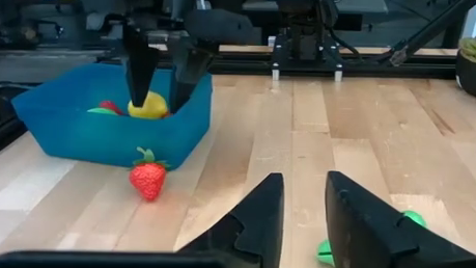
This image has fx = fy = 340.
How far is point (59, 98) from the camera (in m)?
0.403
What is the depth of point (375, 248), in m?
0.065
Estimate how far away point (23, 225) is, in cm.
28.2
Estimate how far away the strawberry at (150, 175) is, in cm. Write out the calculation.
True size ≈ 3.0 cm
Endpoints: (132, 170), (164, 179)
Apparent size = √((164 - 132)² + (179 - 170)²) = 33 px
Distance from the camera = focal length · true size / apparent size = 340 · 3.0 / 33 = 30.9 cm
